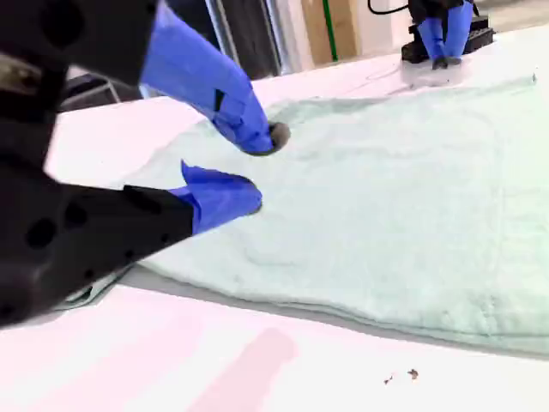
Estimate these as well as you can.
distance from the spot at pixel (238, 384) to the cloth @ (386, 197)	11.8 cm
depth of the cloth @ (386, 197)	19.1 cm
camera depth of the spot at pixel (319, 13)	200.0 cm
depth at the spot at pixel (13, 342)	16.2 cm
